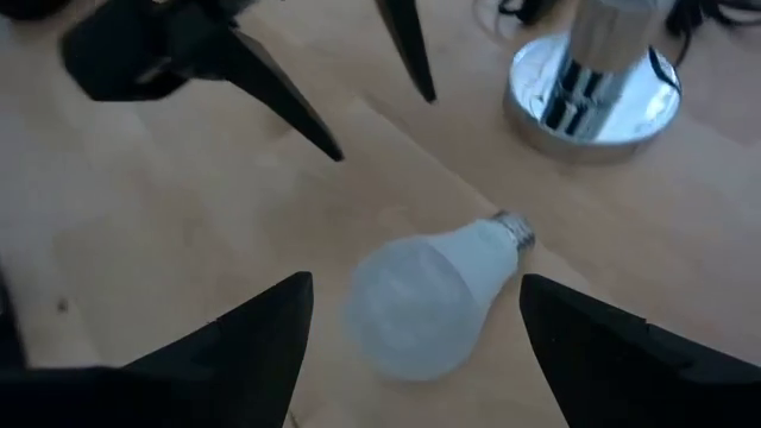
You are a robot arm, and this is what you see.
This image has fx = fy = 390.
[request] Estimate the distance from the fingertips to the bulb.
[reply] 3.8 centimeters
